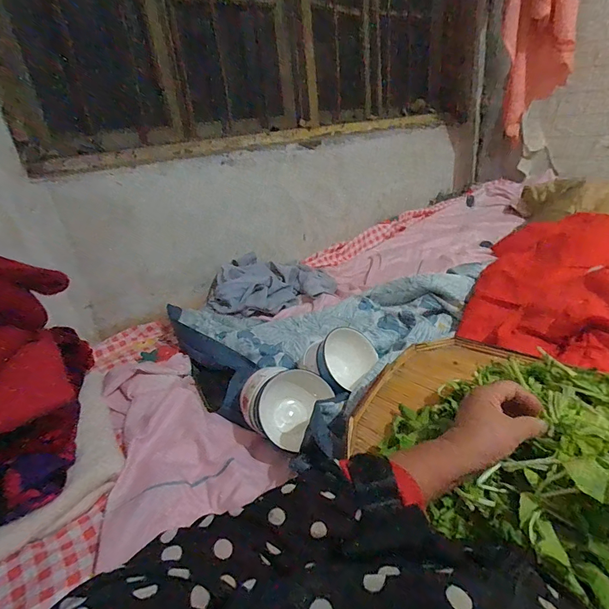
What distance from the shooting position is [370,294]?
1.01m

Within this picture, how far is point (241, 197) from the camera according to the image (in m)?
1.15

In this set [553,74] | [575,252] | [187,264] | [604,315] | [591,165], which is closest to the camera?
[604,315]

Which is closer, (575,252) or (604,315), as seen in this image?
(604,315)

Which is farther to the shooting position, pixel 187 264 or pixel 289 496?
pixel 187 264

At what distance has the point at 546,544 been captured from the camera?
0.32 m

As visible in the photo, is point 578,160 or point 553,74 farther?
point 578,160

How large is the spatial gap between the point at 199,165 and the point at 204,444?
0.73 m

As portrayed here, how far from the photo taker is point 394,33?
145.0 cm

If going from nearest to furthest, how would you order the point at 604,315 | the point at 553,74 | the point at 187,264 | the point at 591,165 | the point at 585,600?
1. the point at 585,600
2. the point at 604,315
3. the point at 187,264
4. the point at 553,74
5. the point at 591,165

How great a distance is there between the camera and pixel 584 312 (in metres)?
0.65

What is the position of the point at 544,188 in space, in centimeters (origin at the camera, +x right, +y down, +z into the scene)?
(87.5, -42.4, 139.1)

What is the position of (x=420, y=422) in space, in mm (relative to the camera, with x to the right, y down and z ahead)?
(138, 141, 455)

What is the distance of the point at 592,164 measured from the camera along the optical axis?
1466 mm

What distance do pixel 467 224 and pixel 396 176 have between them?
337 millimetres

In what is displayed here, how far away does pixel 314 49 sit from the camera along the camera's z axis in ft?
4.11

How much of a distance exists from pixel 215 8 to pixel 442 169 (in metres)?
1.10

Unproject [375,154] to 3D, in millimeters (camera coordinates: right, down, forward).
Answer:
(263, -554, 1405)

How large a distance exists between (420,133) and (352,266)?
0.67 m

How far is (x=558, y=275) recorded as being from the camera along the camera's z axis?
736mm

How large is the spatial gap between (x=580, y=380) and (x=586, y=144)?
1414mm

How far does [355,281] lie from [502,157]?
43.89 inches

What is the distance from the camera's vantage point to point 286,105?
4.045ft
